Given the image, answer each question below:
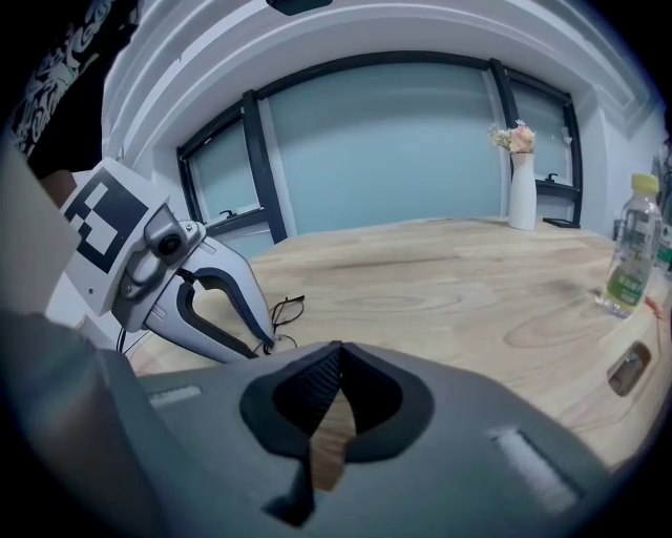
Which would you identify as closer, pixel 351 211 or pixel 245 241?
pixel 351 211

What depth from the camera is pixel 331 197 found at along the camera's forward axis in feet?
2.62

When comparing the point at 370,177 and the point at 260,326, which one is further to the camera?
the point at 370,177

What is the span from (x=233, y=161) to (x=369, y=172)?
84.0cm

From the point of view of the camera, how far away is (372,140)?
65.0 cm

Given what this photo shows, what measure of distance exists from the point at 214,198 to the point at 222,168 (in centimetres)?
22.0

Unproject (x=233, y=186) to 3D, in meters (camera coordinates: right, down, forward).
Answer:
(-0.651, -0.516, 0.877)

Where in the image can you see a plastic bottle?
[630,256]

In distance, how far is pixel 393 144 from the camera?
2.086 feet

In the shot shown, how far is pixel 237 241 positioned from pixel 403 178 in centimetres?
107.4

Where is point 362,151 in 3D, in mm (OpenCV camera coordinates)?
(140, -559, 681)

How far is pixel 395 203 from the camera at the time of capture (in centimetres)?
73.9

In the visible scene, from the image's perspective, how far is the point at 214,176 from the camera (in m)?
0.88

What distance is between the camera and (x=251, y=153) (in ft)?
2.41

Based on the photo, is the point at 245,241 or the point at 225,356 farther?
the point at 245,241

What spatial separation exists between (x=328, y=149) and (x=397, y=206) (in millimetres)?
455

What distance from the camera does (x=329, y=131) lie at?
2.203ft

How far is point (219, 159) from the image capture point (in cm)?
82.2

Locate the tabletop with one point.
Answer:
(450, 283)
